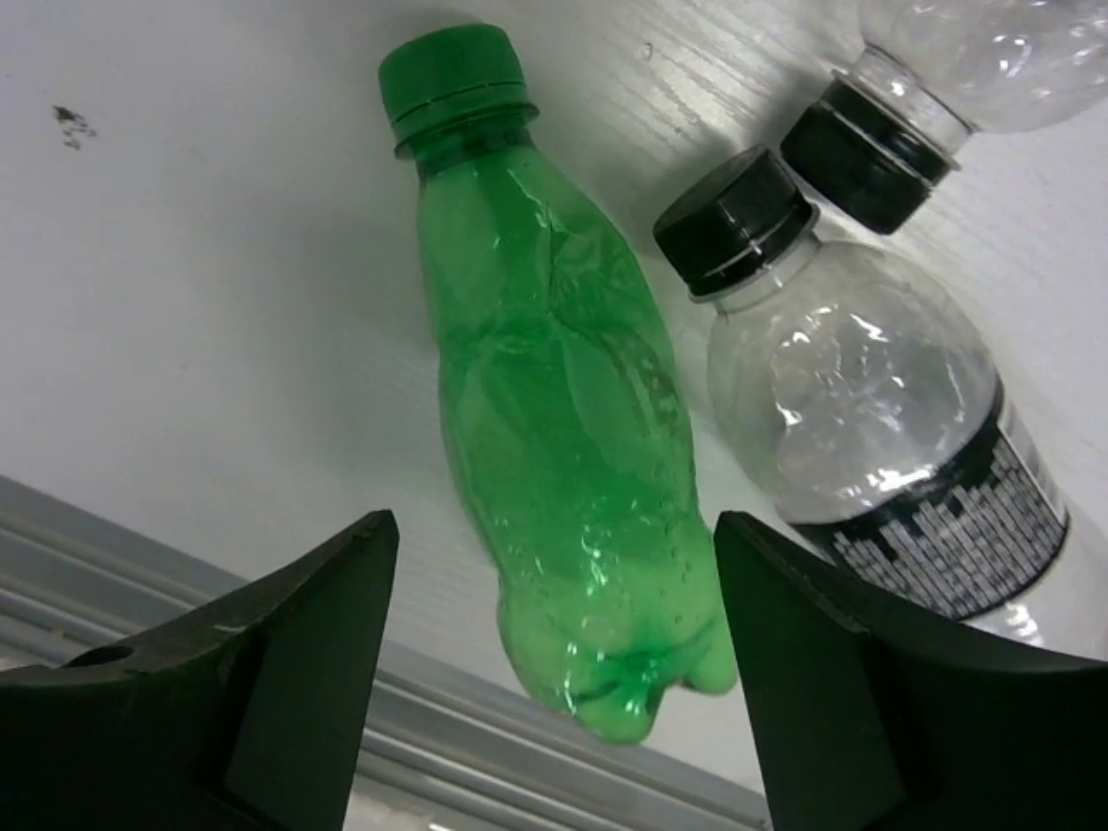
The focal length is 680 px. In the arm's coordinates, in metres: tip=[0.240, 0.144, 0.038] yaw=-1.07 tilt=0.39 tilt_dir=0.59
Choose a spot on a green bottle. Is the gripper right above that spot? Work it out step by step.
Green bottle: at (566, 433)
Going straight down, the gripper lands at: (553, 527)
Offset right in the image ≈ 0.003 m
Offset up in the image ≈ 0.022 m
Image right, in the arm's axes = (cos(yaw), sin(yaw)) = (cos(-1.07), sin(-1.07)) = (0.480, -0.877)
Image up, in the arm's axes = (-sin(yaw), cos(yaw)) = (0.877, 0.480)
Move = offset right × image right + offset up × image up = 0.003 × (0.480, -0.877) + 0.022 × (0.877, 0.480) = (0.021, 0.008) m
Target = tip + move = (0.240, 0.144) + (0.021, 0.008) = (0.261, 0.152) m
Length of the move = √(0.021² + 0.008²) = 0.022 m
Lined up (within 0.02 m)? 0.022 ≥ 0.02, so no
